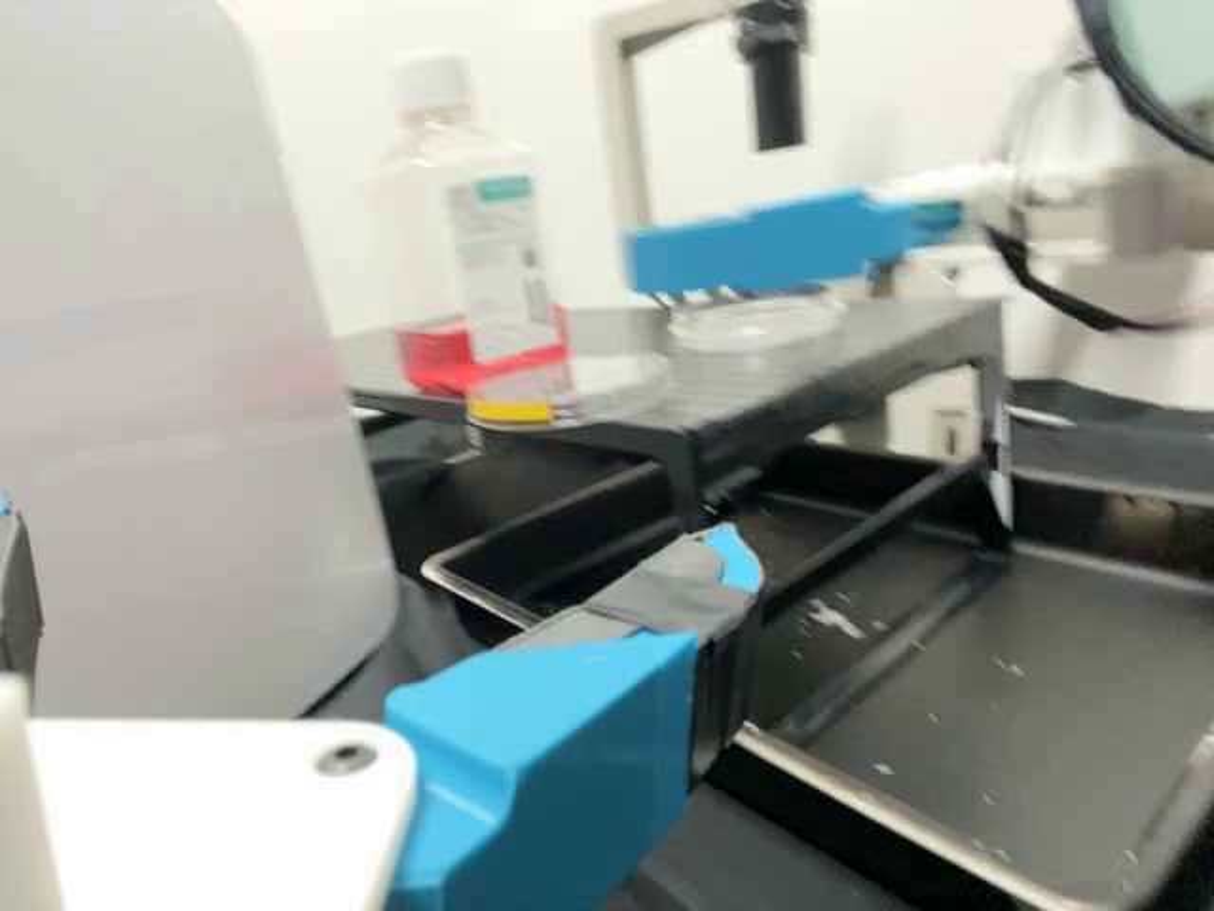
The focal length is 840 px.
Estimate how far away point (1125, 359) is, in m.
0.69
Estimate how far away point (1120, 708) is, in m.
0.34
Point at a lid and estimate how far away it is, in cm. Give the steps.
Pixel: (431, 80)
Opposite edges: (392, 87), (469, 75)
Apparent size = √((469 − 392)² + (87 − 75)²) = 78 px
Real size ≈ 3.7 cm
Distance from the camera = focal length × real size / apparent size = 840 × 3.7 / 78 = 39.8 cm
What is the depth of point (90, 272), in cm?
33.3
